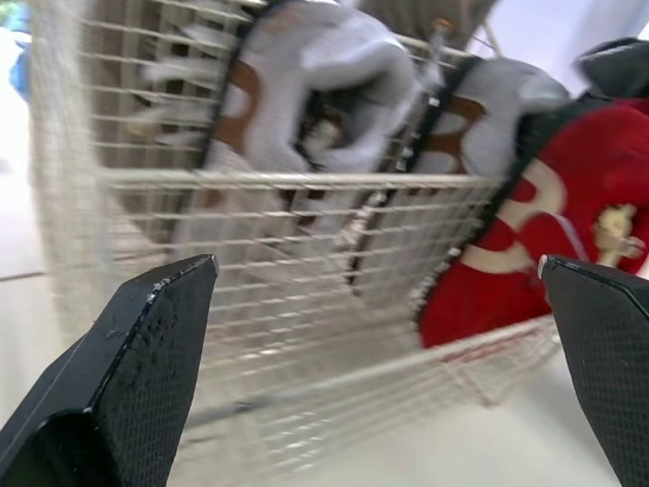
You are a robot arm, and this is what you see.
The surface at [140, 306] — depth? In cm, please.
7.0cm
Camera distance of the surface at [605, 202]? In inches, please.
6.8in
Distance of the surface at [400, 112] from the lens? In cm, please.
15.4cm
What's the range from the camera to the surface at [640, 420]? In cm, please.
6.7cm
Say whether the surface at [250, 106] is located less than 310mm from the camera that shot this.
yes
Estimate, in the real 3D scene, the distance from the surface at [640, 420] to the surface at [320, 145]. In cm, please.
11.2cm
